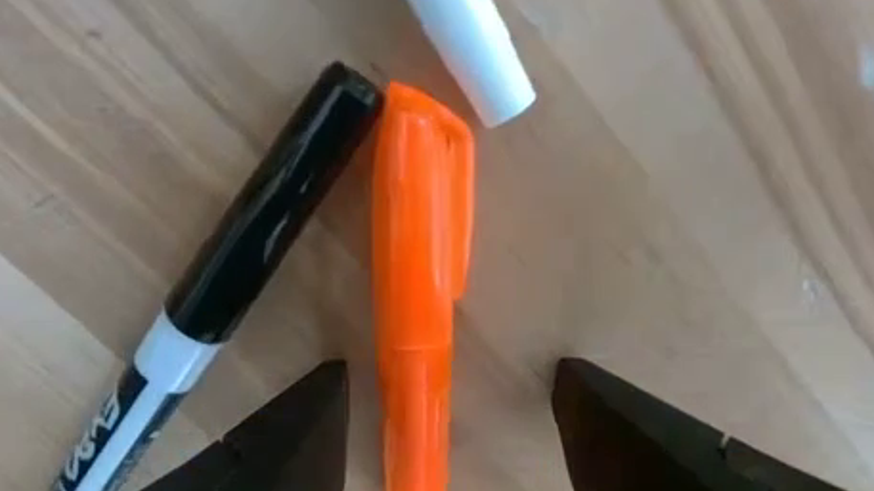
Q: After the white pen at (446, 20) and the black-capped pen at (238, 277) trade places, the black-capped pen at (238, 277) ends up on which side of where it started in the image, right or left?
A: right
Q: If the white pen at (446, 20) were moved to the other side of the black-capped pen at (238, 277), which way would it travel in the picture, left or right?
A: left
